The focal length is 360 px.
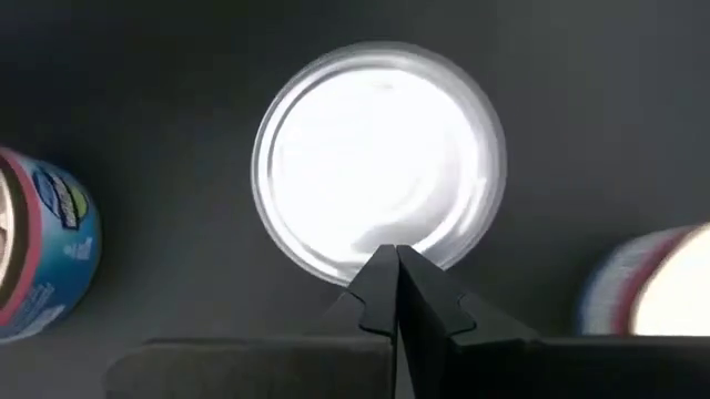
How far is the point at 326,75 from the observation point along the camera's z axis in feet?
0.44

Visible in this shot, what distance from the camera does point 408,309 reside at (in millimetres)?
81

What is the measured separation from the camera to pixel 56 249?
13.3 centimetres

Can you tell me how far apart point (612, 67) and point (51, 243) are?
0.24m

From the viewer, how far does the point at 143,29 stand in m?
0.17

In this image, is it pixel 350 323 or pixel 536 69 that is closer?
pixel 350 323

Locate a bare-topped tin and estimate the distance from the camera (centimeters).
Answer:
[377, 162], 13.5 centimeters

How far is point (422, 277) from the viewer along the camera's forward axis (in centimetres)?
8.1

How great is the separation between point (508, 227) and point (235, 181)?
120mm

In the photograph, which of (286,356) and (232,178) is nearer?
(286,356)

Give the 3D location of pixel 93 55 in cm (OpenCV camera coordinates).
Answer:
(-12.9, -7.2, 17.4)

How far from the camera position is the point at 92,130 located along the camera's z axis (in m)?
0.17

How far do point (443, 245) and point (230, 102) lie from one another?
0.12 m

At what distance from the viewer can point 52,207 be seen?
134mm

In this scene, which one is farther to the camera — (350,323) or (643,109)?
(643,109)

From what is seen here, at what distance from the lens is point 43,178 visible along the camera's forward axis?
0.451 ft

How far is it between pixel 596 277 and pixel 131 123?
0.687ft

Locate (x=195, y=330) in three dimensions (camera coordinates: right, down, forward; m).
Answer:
(-0.068, 0.053, 0.150)
